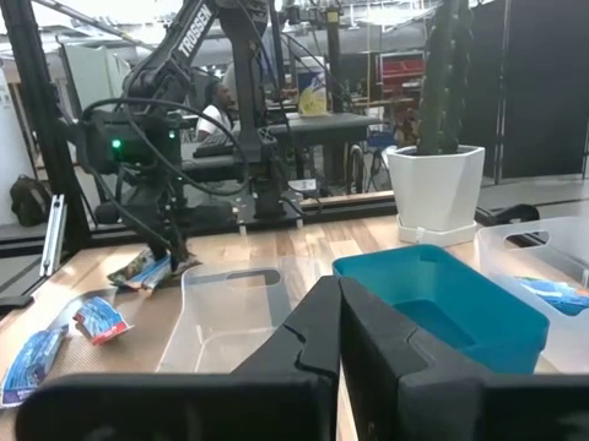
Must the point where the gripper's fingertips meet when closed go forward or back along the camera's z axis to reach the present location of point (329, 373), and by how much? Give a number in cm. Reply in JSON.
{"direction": "back", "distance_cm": 5.1}

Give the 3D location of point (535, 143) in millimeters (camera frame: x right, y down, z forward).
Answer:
(2209, -702, 3611)

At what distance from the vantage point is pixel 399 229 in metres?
0.668

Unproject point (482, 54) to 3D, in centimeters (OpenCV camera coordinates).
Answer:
(162.1, -142.9, 340.5)

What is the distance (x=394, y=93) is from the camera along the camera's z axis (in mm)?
3725

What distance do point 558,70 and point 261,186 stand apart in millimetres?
3763

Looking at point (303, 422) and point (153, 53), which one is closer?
point (303, 422)

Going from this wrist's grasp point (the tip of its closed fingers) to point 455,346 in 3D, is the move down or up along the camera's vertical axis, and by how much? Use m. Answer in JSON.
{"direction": "down", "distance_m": 0.103}

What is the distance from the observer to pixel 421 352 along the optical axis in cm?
6.5

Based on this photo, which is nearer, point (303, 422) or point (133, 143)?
point (303, 422)

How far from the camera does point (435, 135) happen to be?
58.5 cm

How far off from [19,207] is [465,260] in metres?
3.963

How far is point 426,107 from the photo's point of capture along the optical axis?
1.904 ft

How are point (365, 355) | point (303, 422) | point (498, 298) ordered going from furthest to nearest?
point (498, 298), point (365, 355), point (303, 422)

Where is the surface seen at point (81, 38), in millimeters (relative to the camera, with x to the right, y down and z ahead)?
(-1950, -1670, 3685)

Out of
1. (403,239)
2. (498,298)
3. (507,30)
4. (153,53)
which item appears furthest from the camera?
(507,30)

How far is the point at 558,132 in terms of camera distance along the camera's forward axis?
3.571 meters

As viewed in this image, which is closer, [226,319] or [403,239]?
[226,319]

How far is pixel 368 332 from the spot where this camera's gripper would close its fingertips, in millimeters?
35

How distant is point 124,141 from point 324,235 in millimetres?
368

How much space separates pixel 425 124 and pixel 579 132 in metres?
3.873

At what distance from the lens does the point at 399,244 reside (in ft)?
2.112

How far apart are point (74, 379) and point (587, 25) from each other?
14.498ft

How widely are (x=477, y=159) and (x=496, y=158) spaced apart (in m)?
3.511

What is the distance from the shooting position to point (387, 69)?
367.0 centimetres

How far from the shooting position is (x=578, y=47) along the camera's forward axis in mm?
3350

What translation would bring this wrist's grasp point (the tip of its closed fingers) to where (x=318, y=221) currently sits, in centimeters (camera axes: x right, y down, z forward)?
(3.5, -1.8, 67.5)
